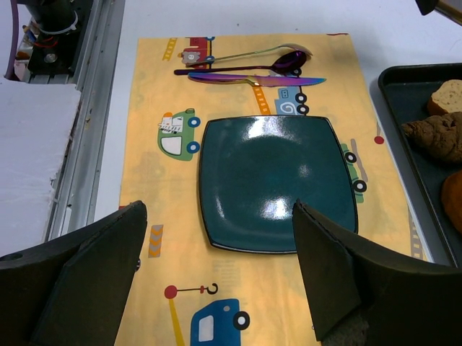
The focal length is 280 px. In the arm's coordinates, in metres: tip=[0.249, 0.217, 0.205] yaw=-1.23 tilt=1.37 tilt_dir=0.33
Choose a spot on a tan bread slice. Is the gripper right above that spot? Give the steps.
Tan bread slice: at (445, 101)
Where the gripper would land: (217, 270)
Offset right in the picture ≈ 0.319 m
Offset up in the picture ≈ 0.233 m
Picture right, in the arm's axes = (cos(yaw), sin(yaw)) = (cos(-1.23), sin(-1.23)) = (0.334, -0.942)
Picture up, in the arm's axes = (-sin(yaw), cos(yaw)) = (0.942, 0.334)
Move = offset right × picture right + offset up × picture up = 0.319 × (0.334, -0.942) + 0.233 × (0.942, 0.334) = (0.326, -0.223) m
New position = tip + move = (0.249, 0.217) + (0.326, -0.223) = (0.575, -0.006) m
Length of the move = √(0.326² + (-0.223)²) = 0.395 m
Lined up (within 0.02 m)? 0.395 ≥ 0.02, so no
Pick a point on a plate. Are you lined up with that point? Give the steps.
Plate: at (262, 162)
Where the gripper would land: (217, 270)
Offset right in the picture ≈ 0.052 m
Offset up in the picture ≈ 0.130 m
Picture right, in the arm's axes = (cos(yaw), sin(yaw)) = (cos(-1.23), sin(-1.23)) = (0.334, -0.942)
Picture up, in the arm's axes = (-sin(yaw), cos(yaw)) = (0.942, 0.334)
Move = offset right × picture right + offset up × picture up = 0.052 × (0.334, -0.942) + 0.130 × (0.942, 0.334) = (0.140, -0.006) m
New position = tip + move = (0.249, 0.217) + (0.140, -0.006) = (0.389, 0.211) m
Length of the move = √(0.140² + (-0.006)²) = 0.140 m
Lined up (within 0.02 m)? 0.140 ≥ 0.02, so no
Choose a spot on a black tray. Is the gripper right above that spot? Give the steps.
Black tray: at (406, 86)
Where the gripper would land: (217, 270)
Offset right in the picture ≈ 0.291 m
Offset up in the picture ≈ 0.282 m
Picture right, in the arm's axes = (cos(yaw), sin(yaw)) = (cos(-1.23), sin(-1.23)) = (0.334, -0.942)
Picture up, in the arm's axes = (-sin(yaw), cos(yaw)) = (0.942, 0.334)
Move = offset right × picture right + offset up × picture up = 0.291 × (0.334, -0.942) + 0.282 × (0.942, 0.334) = (0.363, -0.180) m
New position = tip + move = (0.249, 0.217) + (0.363, -0.180) = (0.612, 0.037) m
Length of the move = √(0.363² + (-0.180)²) = 0.405 m
Lined up (within 0.02 m)? 0.405 ≥ 0.02, so no
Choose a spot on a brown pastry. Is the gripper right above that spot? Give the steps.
Brown pastry: at (437, 133)
Where the gripper would land: (217, 270)
Offset right in the picture ≈ 0.279 m
Offset up in the picture ≈ 0.167 m
Picture right, in the arm's axes = (cos(yaw), sin(yaw)) = (cos(-1.23), sin(-1.23)) = (0.334, -0.942)
Picture up, in the arm's axes = (-sin(yaw), cos(yaw)) = (0.942, 0.334)
Move = offset right × picture right + offset up × picture up = 0.279 × (0.334, -0.942) + 0.167 × (0.942, 0.334) = (0.251, -0.207) m
New position = tip + move = (0.249, 0.217) + (0.251, -0.207) = (0.500, 0.010) m
Length of the move = √(0.251² + (-0.207)²) = 0.325 m
Lined up (within 0.02 m)? 0.325 ≥ 0.02, so no
